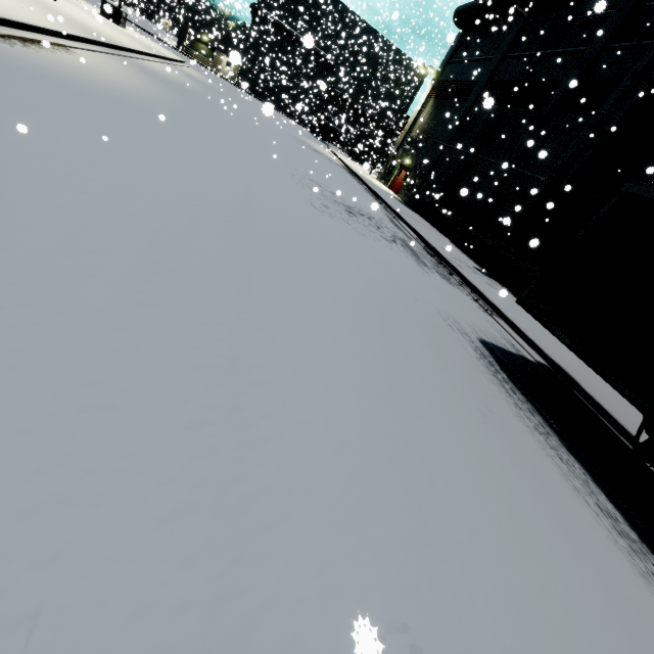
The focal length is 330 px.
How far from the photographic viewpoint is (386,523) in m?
2.60

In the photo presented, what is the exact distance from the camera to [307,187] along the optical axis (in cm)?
1237

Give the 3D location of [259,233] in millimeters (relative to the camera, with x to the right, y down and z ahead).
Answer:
(-1286, -1769, 6188)

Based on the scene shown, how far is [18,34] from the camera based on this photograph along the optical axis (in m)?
8.76

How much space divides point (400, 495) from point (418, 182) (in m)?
27.6

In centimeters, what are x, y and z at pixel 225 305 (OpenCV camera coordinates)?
(-119, -26, 383)

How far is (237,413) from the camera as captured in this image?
2.72 metres

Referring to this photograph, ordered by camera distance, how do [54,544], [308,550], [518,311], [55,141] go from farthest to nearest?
[518,311] > [55,141] > [308,550] > [54,544]

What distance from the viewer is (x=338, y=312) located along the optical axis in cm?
520

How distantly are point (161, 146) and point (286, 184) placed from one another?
14.2 feet

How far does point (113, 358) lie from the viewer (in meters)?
2.56

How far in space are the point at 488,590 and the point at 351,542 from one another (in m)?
1.26

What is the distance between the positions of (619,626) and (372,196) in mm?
21378

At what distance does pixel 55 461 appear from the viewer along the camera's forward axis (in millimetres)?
1847

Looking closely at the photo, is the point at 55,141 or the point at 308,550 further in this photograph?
the point at 55,141

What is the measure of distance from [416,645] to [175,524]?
166 cm

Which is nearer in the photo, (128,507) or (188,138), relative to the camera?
(128,507)

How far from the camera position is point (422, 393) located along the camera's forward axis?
448 cm

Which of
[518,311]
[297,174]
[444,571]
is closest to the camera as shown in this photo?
[444,571]

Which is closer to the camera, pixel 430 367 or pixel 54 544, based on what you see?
pixel 54 544

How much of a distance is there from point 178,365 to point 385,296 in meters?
4.93

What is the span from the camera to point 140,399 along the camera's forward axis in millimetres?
2402

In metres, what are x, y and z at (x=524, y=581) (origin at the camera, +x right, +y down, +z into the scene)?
(1.71, 2.20, 2.83)
